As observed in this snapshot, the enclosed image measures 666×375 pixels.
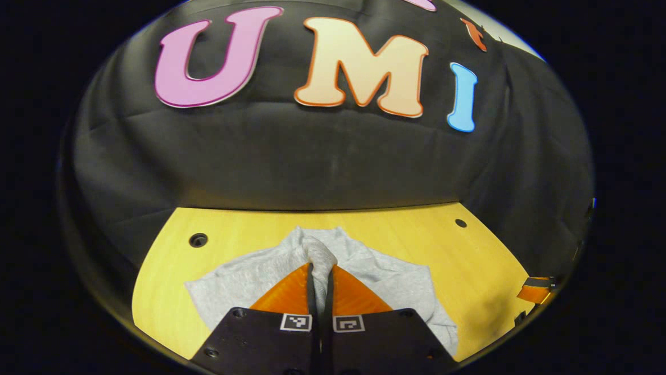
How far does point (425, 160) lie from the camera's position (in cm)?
47.7

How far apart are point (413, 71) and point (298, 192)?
46.3 centimetres

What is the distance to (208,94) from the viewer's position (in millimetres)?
259

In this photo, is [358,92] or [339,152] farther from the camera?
[339,152]

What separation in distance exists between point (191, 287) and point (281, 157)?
0.365 metres

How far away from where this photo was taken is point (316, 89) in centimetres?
31.9

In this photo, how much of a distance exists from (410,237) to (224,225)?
1.655 ft

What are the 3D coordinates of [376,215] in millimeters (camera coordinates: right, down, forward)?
(132, 96, 538)

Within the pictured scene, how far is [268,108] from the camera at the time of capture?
12.61 inches

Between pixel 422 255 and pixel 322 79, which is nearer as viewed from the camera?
pixel 322 79

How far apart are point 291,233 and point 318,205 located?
0.400 ft

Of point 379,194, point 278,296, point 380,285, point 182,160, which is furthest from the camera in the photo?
point 379,194

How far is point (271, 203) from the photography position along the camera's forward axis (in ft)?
1.514

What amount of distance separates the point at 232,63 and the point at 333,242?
19.42 inches

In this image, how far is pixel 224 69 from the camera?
23.7 cm

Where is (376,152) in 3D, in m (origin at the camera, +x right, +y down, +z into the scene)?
(0.107, -0.098, 0.431)

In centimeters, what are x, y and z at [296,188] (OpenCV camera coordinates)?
(-9.2, 0.2, 44.8)

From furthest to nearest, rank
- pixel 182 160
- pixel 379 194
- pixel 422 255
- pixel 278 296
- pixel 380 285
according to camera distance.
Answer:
pixel 379 194, pixel 422 255, pixel 182 160, pixel 380 285, pixel 278 296

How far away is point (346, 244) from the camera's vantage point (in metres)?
0.392

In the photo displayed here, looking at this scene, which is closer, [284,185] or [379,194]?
[284,185]

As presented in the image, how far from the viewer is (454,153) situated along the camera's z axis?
0.500m

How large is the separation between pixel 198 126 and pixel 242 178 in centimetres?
18.0

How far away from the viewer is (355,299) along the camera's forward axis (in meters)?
0.092
